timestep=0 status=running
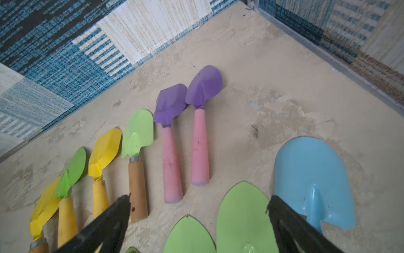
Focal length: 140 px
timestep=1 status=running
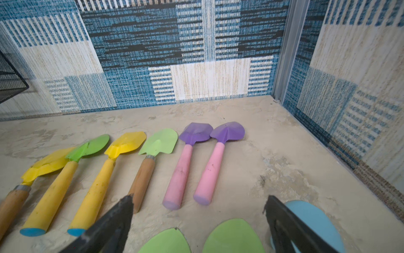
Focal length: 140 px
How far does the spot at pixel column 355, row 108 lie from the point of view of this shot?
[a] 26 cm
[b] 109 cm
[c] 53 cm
[a]

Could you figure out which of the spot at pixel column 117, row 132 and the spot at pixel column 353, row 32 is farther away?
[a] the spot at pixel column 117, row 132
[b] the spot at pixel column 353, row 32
[a]

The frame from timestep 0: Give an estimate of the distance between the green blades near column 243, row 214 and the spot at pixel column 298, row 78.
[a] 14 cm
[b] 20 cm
[b]

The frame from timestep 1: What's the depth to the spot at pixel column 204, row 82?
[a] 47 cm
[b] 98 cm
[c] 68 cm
[a]

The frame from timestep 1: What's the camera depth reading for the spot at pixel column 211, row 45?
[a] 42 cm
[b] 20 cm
[a]

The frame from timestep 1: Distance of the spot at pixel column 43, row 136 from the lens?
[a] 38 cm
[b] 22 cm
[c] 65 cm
[a]

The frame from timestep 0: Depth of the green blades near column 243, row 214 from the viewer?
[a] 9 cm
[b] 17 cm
[b]

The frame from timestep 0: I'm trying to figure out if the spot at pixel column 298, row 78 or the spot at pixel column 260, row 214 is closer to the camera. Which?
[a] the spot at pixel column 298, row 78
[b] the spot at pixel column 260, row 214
[b]

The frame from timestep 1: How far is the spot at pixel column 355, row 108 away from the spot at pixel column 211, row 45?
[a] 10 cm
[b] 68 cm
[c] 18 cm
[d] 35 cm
[d]

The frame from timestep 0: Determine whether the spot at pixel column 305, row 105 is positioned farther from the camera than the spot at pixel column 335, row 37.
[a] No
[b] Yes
[a]

